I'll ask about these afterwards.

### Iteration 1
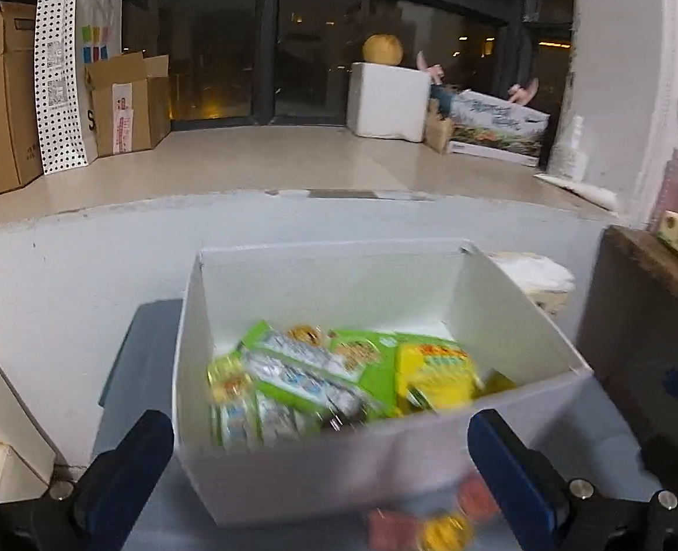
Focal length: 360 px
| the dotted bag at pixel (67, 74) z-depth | 447 mm |
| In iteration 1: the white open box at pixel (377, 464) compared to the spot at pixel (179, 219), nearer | the white open box at pixel (377, 464) |

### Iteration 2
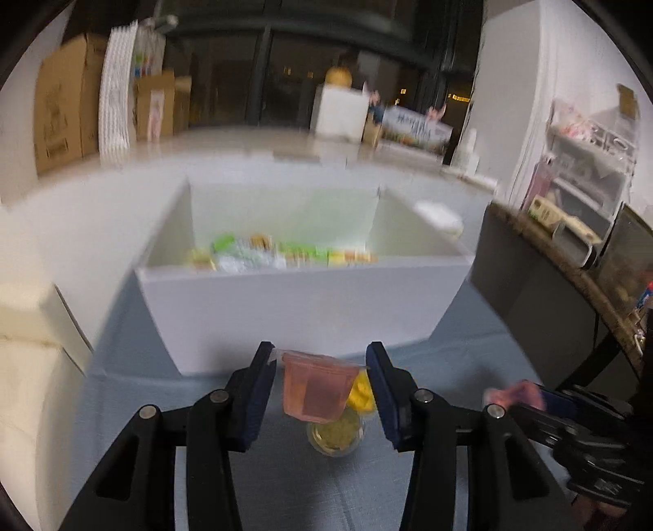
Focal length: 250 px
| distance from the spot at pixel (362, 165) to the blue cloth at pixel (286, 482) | 502 mm |

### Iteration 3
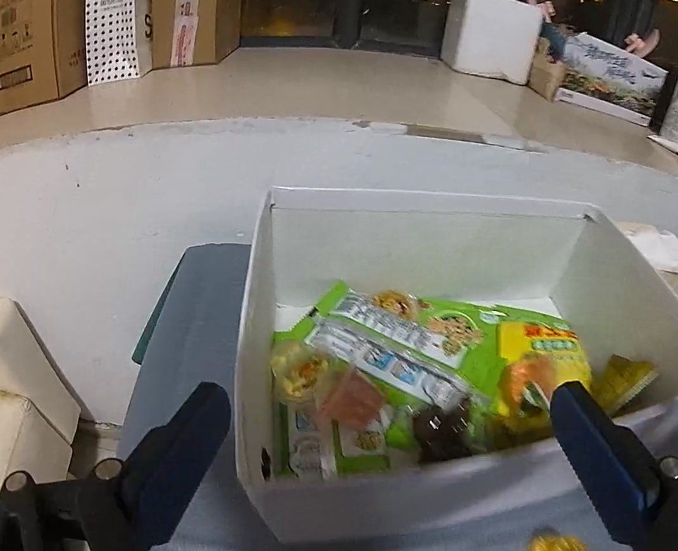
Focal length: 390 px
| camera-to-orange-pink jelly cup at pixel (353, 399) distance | 248 mm |
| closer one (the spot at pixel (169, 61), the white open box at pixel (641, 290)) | the white open box at pixel (641, 290) |
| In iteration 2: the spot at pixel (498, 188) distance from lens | 616 mm |

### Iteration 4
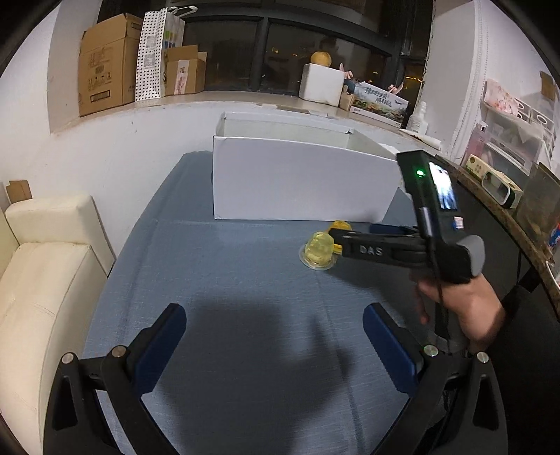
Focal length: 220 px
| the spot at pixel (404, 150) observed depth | 591 mm |
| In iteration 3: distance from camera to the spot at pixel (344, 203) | 283 mm |

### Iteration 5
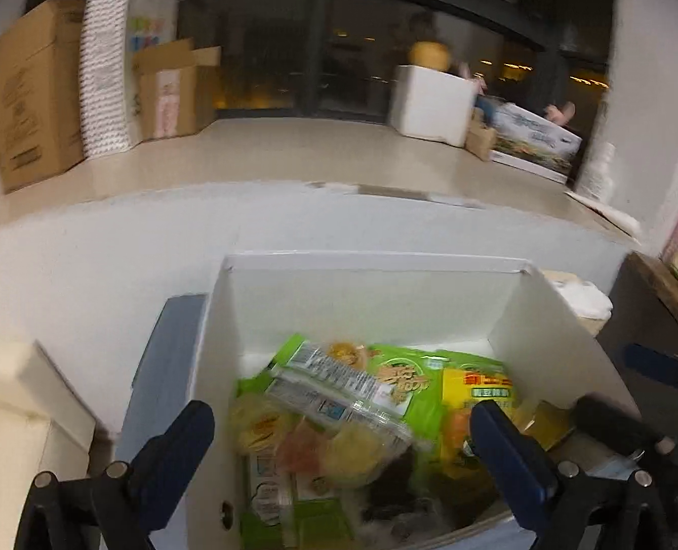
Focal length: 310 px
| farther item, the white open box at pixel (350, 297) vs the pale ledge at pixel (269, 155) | the pale ledge |
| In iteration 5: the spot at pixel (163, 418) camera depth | 222 mm |
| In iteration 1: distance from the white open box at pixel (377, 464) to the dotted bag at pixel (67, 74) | 769 mm |
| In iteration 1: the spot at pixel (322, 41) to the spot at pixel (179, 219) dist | 693 mm |
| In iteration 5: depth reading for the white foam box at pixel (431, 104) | 619 mm |
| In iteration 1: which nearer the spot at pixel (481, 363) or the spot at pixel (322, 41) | the spot at pixel (481, 363) |
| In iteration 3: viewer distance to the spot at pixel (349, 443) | 235 mm |
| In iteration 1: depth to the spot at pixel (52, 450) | 574 mm |
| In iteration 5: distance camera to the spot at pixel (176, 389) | 250 mm |
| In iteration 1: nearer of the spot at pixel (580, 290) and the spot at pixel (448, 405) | the spot at pixel (448, 405) |
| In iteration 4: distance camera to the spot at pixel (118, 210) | 595 mm |
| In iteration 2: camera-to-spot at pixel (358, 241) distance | 415 mm |
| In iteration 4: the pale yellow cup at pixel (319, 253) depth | 251 mm |
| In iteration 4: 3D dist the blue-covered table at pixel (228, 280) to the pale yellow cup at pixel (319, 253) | 110 mm |
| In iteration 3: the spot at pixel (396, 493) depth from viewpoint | 135 mm |
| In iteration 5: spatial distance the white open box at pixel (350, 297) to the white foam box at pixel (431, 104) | 581 mm |
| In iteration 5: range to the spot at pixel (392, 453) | 193 mm |
